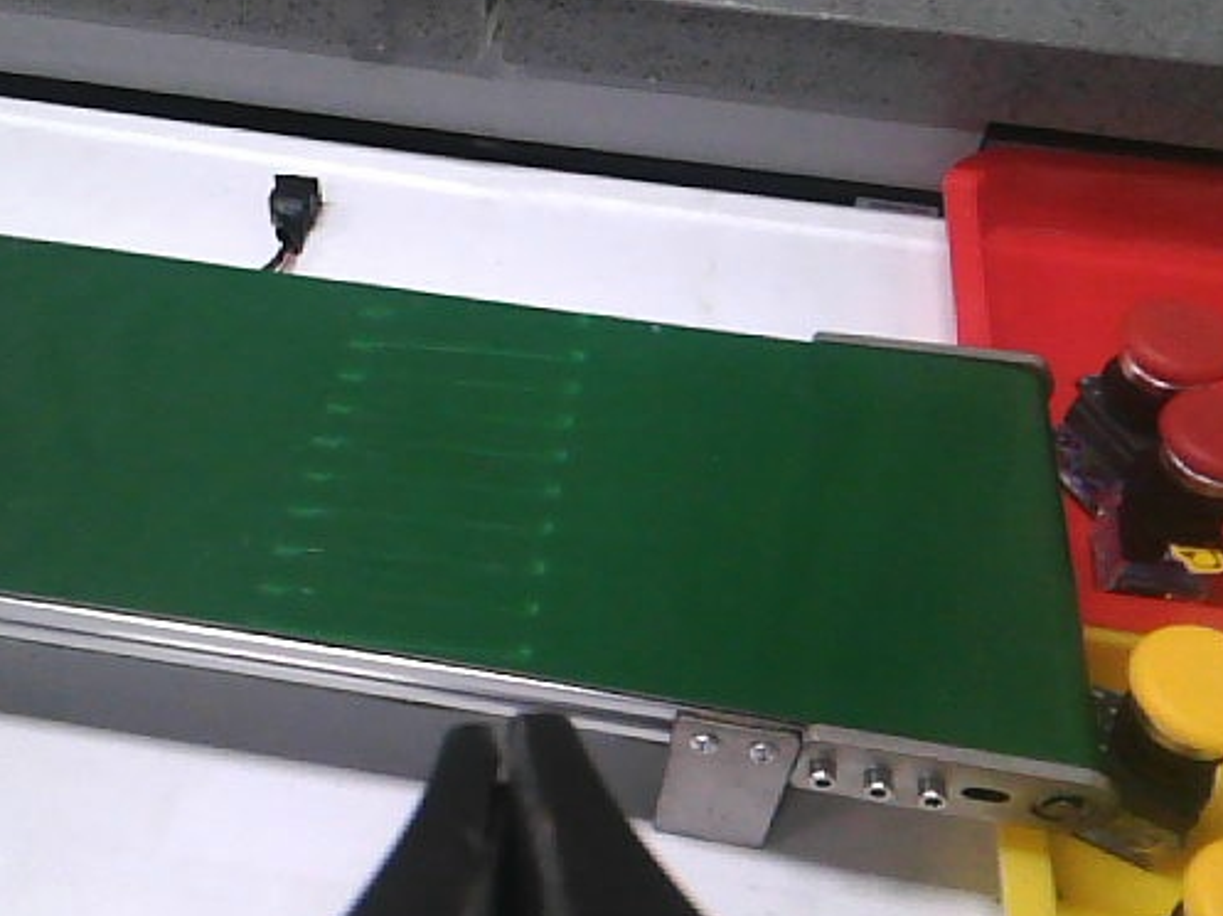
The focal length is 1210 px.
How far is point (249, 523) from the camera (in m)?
0.360
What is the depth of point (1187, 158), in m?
0.523
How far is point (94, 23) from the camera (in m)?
0.579
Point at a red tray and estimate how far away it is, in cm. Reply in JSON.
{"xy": [1064, 240], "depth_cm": 54.9}
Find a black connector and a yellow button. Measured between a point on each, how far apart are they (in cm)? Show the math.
Black connector: at (294, 198), depth ~ 55.1 cm
Yellow button: at (1207, 690), depth ~ 31.8 cm
Offset across the image ~ 33.2 cm
Depth offset = 55.1 - 31.8 = 23.3 cm
Distance = sqrt(offset across the image**2 + depth offset**2) = sqrt(33.2**2 + 23.3**2) = 40.6 cm
